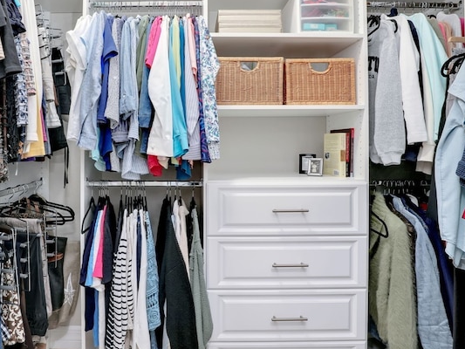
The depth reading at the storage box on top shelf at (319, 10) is 2.0 meters.
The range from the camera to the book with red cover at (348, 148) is 2.0 meters.
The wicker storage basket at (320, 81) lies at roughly 1.9 meters from the camera.
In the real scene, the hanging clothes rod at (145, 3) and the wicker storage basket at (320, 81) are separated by 0.9 meters, point to point.
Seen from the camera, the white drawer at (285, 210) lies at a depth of 1.9 meters.
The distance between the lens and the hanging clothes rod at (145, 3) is 2.0 meters.
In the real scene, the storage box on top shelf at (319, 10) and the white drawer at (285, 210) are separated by 0.9 meters, point to point.
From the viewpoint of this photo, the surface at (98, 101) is 1.8 meters away.
